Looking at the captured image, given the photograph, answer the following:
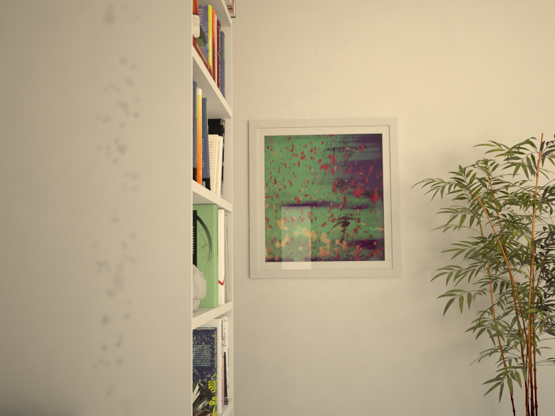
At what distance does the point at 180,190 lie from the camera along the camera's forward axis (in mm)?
1524

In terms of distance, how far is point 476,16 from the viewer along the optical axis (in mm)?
3274

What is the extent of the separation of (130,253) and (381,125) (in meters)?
2.05

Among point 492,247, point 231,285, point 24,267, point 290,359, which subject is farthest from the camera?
point 290,359

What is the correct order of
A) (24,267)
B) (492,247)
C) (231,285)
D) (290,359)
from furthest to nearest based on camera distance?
(290,359)
(492,247)
(231,285)
(24,267)

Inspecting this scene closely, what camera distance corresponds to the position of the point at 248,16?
3372mm

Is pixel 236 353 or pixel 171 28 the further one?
pixel 236 353

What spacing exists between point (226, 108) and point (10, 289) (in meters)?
0.95

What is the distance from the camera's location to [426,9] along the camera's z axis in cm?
330

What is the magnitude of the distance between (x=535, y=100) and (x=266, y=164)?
1.52m

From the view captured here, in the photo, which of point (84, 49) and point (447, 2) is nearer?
point (84, 49)

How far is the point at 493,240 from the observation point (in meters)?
2.70

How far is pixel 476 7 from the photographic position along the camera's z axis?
328 centimetres

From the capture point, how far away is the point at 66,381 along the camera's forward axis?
150cm

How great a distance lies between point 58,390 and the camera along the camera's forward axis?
150 cm

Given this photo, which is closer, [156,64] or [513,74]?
[156,64]

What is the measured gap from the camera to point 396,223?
3.19m

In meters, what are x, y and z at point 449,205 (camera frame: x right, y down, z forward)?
(0.94, -0.01, 3.19)

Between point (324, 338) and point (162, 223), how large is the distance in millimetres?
1869

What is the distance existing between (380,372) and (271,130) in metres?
1.45

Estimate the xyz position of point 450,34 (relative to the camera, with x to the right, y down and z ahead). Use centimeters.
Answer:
(96, -96, 328)

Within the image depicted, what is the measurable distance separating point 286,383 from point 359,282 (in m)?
0.67

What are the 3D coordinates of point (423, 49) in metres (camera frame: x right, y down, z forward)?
(0.81, -0.88, 3.28)
